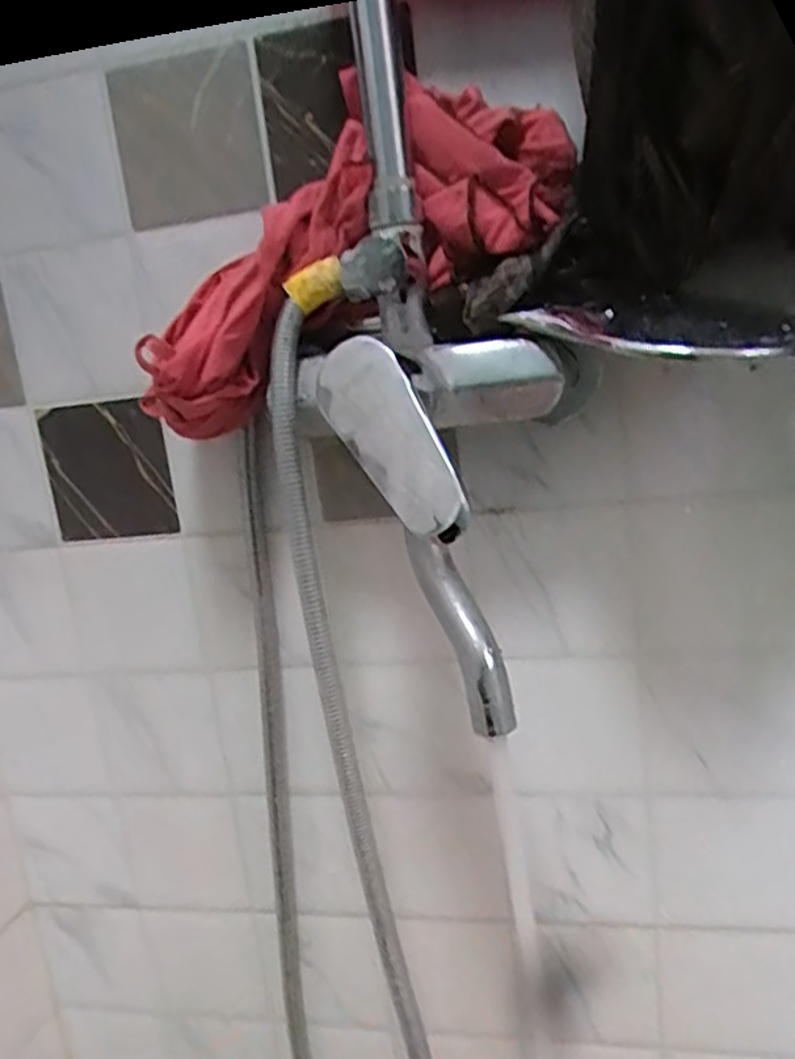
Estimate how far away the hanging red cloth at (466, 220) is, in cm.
43.4
